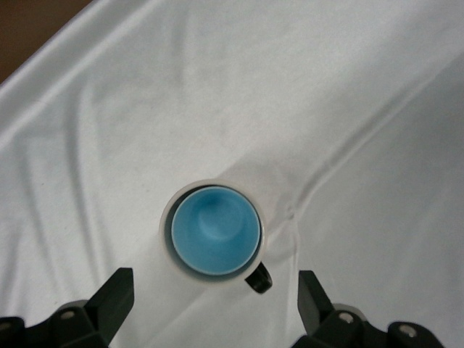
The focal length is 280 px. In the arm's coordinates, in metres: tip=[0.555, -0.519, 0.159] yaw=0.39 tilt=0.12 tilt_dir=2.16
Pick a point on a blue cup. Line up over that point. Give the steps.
Blue cup: at (215, 230)
Where the gripper would land: (225, 250)
Offset right in the image ≈ -0.009 m
Offset up in the image ≈ 0.015 m
Image right, in the arm's axes = (cos(yaw), sin(yaw)) = (cos(0.39), sin(0.39)) = (0.925, 0.380)
Image up, in the arm's axes = (-sin(yaw), cos(yaw)) = (-0.380, 0.925)
Move = offset right * image right + offset up * image up = -0.009 * (0.925, 0.380) + 0.015 * (-0.380, 0.925) = (-0.014, 0.010) m
New position = tip + move = (0.555, -0.519) + (-0.014, 0.010) = (0.541, -0.509) m
Distance to move = sqrt((-0.014)^2 + 0.010^2) = 0.017 m
Lined up before moving (within 0.02 m)? 0.017 < 0.02, so yes
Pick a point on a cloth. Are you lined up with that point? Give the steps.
Cloth: at (326, 87)
Where the gripper would land: (225, 250)
Offset right in the image ≈ 0.117 m
Offset up in the image ≈ 0.169 m
Image right, in the arm's axes = (cos(yaw), sin(yaw)) = (cos(0.39), sin(0.39)) = (0.925, 0.380)
Image up, in the arm's axes = (-sin(yaw), cos(yaw)) = (-0.380, 0.925)
Move = offset right * image right + offset up * image up = 0.117 * (0.925, 0.380) + 0.169 * (-0.380, 0.925) = (0.044, 0.201) m
New position = tip + move = (0.555, -0.519) + (0.044, 0.201) = (0.599, -0.318) m
Distance to move = sqrt(0.044^2 + 0.201^2) = 0.206 m
Lined up (within 0.02 m)? 0.206 >= 0.02, so no
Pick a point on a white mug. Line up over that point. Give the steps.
White mug: at (167, 226)
Where the gripper would land: (225, 250)
Offset right in the image ≈ -0.050 m
Offset up in the image ≈ 0.023 m
Image right, in the arm's axes = (cos(yaw), sin(yaw)) = (cos(0.39), sin(0.39)) = (0.925, 0.380)
Image up, in the arm's axes = (-sin(yaw), cos(yaw)) = (-0.380, 0.925)
Move = offset right * image right + offset up * image up = -0.050 * (0.925, 0.380) + 0.023 * (-0.380, 0.925) = (-0.055, 0.002) m
New position = tip + move = (0.555, -0.519) + (-0.055, 0.002) = (0.500, -0.517) m
Distance to move = sqrt((-0.055)^2 + 0.002^2) = 0.055 m
Lined up before moving (within 0.02 m)? 0.055 >= 0.02, so no
